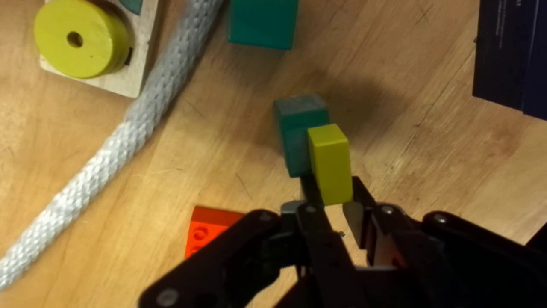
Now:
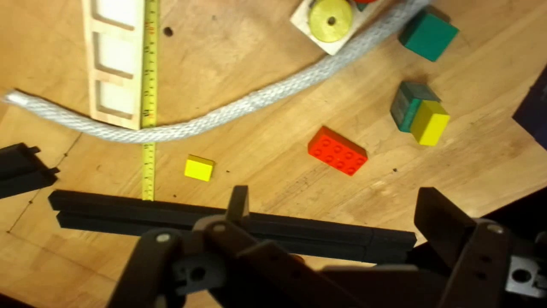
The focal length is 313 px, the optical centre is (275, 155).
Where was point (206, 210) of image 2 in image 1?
out of view
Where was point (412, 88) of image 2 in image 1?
[284, 104]
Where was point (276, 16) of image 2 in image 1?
[32, 70]
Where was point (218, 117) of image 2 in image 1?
[21, 249]
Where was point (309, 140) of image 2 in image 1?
[187, 235]
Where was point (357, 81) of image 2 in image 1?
[208, 122]
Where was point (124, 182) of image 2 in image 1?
out of view
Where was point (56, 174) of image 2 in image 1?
out of view
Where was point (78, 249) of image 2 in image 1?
out of view
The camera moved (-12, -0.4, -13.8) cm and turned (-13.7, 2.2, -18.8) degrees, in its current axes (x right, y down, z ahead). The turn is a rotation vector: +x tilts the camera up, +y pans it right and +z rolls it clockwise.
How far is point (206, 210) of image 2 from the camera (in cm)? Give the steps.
Same point in image 1: out of view, so can't triangulate
Estimated depth ≈ 44.8 cm
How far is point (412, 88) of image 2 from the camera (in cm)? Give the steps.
Same point in image 1: (284, 104)
Lens distortion: small
Corrected for the turn = (284, 104) rotated by (13.7, -2.2, 18.8) degrees = (302, 28)
Shift in x = 302 - 412 = -110 px
Pixels from centre = 302 - 275 = 27 px
Depth = (focal length × move right - pixels from centre × move ahead) / shift = (313 × (-12) - 27 × (-13.8)) / (-110) = (-3756 - (-372.6)) / (-110) = -3383.4 / (-110) = 30.8 cm
